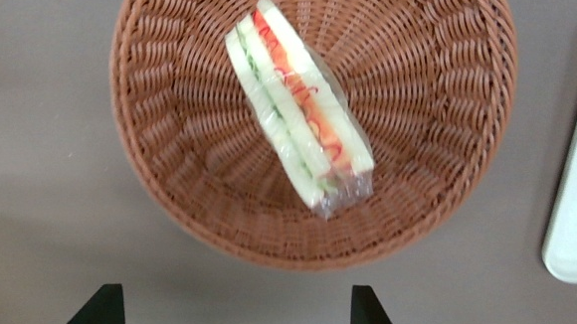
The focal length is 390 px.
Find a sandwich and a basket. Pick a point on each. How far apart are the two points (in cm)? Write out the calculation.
Sandwich: at (297, 107), depth ≈ 24.0 cm
Basket: at (167, 34), depth ≈ 29.9 cm
Offset in the image plane ≈ 11.7 cm
Depth offset = 29.9 - 24.0 = 5.9 cm
Straight-line distance = sqrt(offset in the image plane^2 + depth offset^2) = sqrt(11.7^2 + 5.9^2) = 13.1 cm
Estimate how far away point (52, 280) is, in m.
0.43
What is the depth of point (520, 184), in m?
0.35
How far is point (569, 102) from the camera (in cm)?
32.2
